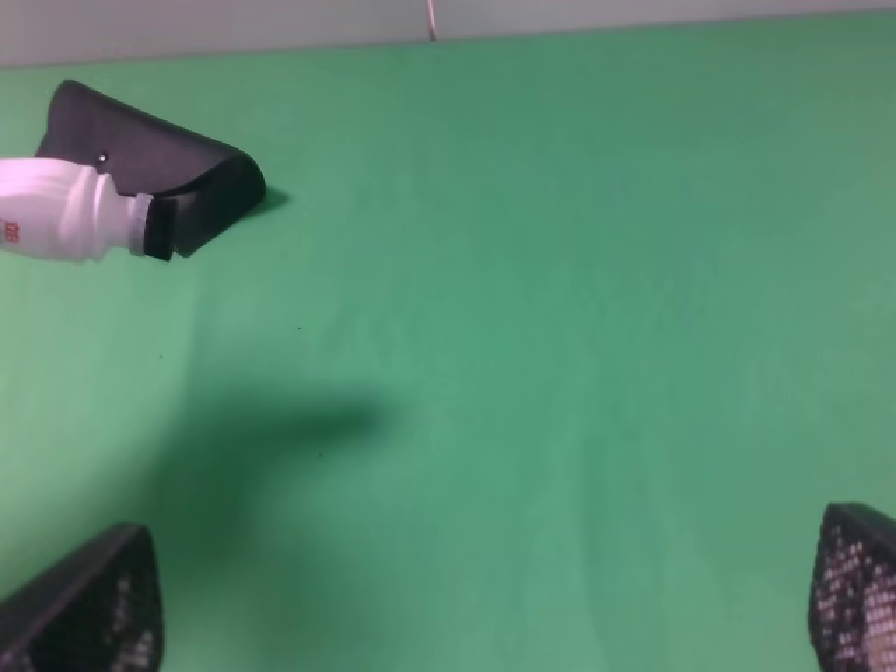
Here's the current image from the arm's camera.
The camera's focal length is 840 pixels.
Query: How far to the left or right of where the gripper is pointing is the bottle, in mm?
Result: left: 155
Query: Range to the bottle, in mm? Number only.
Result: 332
